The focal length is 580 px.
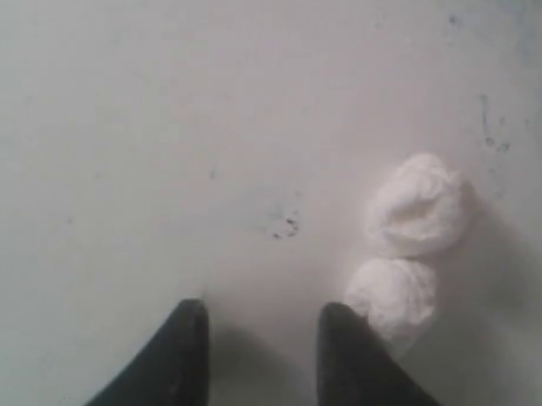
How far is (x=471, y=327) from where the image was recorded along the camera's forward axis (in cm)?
13.0

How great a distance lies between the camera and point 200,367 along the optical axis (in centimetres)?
10.4

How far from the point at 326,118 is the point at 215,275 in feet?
0.136

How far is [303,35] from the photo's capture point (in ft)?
0.402

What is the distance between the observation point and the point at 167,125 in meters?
0.122

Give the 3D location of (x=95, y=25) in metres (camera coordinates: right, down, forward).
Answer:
(-0.037, -0.037, 0.120)

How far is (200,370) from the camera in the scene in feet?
0.340

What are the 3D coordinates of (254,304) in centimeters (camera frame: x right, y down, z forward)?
(-0.4, 2.2, 12.7)

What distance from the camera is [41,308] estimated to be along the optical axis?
124 millimetres

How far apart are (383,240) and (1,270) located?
0.081m

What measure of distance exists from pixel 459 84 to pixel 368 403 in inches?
2.94

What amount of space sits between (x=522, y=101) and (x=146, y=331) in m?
0.096

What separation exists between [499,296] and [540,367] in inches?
0.74

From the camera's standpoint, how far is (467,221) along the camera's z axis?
0.126 metres

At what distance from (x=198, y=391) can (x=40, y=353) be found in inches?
1.67

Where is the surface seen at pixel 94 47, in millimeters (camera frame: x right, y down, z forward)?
(-37, -33, 120)

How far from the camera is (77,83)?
0.121m

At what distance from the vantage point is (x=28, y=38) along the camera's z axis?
4.70 inches
